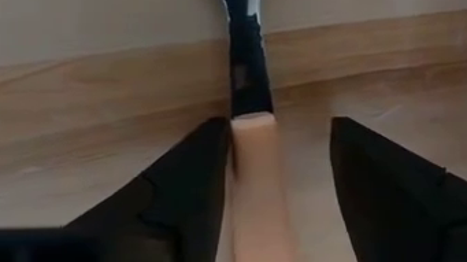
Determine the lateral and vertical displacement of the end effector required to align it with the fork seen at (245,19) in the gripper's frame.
9 mm to the left and 32 mm up
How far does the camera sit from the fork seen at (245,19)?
95 mm
